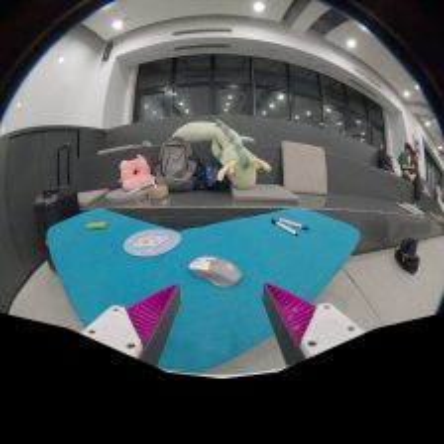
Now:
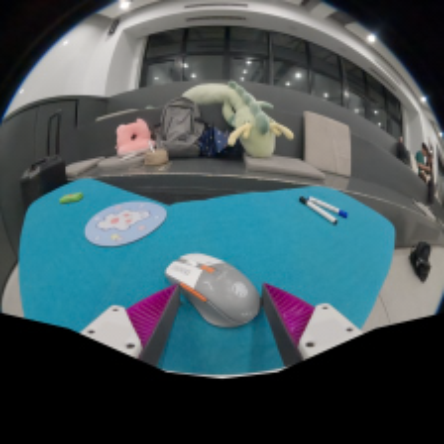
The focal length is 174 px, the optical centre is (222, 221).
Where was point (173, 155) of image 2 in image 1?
[172, 189]
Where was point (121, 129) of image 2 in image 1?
[124, 165]
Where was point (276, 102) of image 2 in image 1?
[257, 134]
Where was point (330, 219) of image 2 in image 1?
[292, 232]
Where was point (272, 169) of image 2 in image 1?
[254, 198]
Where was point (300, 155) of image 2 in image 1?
[280, 181]
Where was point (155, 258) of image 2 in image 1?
[181, 261]
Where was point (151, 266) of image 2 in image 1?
[180, 265]
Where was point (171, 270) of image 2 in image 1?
[194, 263]
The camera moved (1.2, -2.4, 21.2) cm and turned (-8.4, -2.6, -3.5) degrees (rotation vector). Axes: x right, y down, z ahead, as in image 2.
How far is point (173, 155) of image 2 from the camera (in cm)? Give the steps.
In image 1: (172, 189)
Lens distortion: too large to triangulate
Estimated depth ≈ 104.2 cm
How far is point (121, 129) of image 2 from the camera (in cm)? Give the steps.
In image 1: (124, 165)
Lens distortion: too large to triangulate
Estimated depth ≈ 99.1 cm
